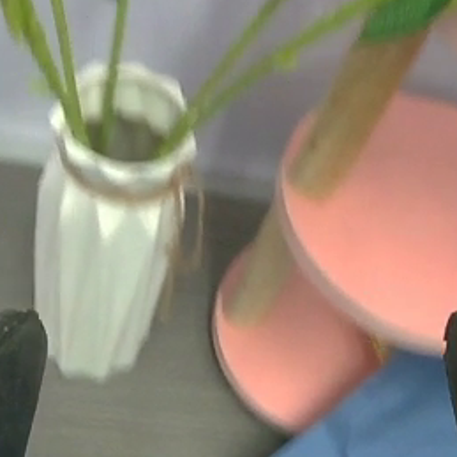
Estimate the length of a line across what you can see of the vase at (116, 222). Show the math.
Physical span ≈ 7.6 cm
Opposite edges: (38, 209), (181, 233)
Span in pixels = √((181 - 38)² + (233 - 209)²) = 145 px
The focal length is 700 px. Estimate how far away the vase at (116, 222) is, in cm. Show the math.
Depth = focal length · physical span / span in pixels = 700 · 7.6 / 145 = 36.7 cm
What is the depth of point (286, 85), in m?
0.567
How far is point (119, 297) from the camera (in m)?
0.400
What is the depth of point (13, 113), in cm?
58.8
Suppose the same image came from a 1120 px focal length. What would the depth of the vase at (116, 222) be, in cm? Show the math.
Depth = focal length · physical span / span in pixels = 1120 · 7.6 / 145 = 58.7 cm
